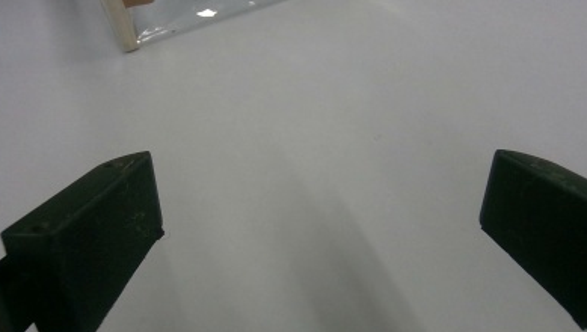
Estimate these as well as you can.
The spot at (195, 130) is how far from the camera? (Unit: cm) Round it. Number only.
18
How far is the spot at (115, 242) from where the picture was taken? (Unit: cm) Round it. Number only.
7
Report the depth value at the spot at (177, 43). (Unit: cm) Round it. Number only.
22
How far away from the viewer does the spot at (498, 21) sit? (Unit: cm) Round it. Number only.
23
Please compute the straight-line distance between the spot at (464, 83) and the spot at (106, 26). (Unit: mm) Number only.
242
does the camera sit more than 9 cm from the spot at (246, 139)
yep
